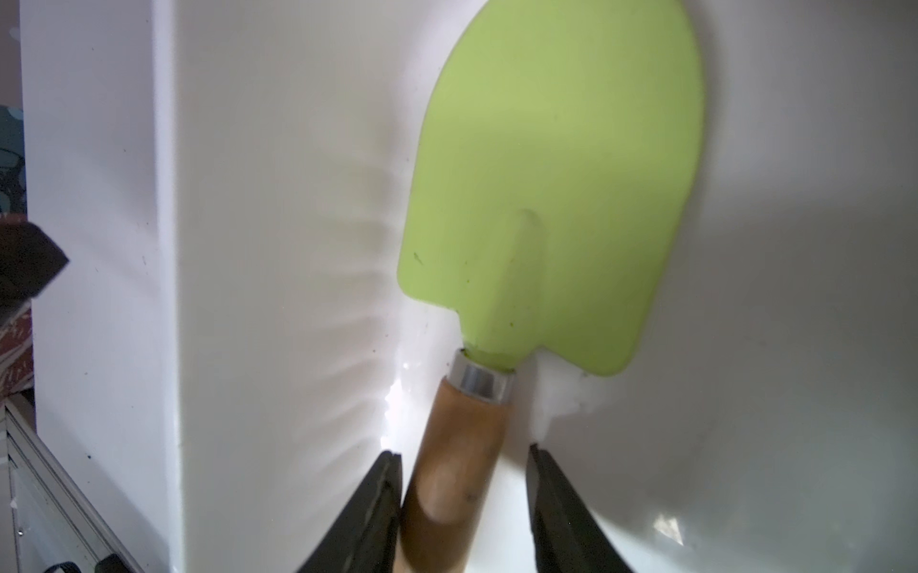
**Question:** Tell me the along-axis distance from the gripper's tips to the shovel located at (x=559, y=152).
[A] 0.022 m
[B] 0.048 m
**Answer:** A

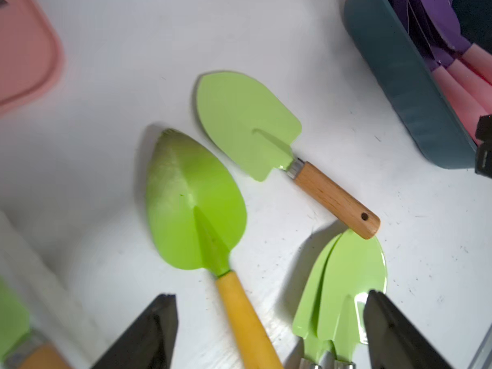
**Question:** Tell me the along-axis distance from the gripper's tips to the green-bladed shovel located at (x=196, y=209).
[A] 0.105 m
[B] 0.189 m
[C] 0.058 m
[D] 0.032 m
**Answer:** A

